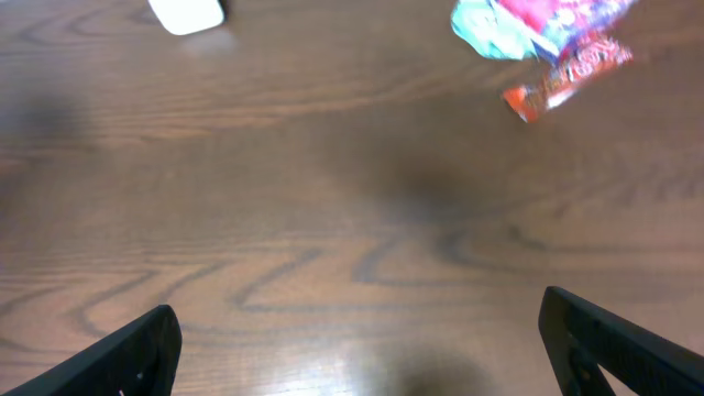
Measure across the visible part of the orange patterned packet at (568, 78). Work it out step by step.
Real size: about 4.0 cm
Edges: (559, 63), (576, 90)
Apparent size = sqrt((576 - 559)^2 + (90 - 63)^2) = 32 px
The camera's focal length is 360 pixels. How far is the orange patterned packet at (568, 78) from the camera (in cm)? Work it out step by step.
Distance = focal length * real size / apparent size = 360 * 4.0 / 32 = 45.0 cm
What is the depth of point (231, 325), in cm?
38.7
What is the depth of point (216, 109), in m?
0.49
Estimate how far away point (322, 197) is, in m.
0.43
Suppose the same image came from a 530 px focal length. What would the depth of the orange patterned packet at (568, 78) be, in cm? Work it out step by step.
Distance = focal length * real size / apparent size = 530 * 4.0 / 32 = 66.2 cm
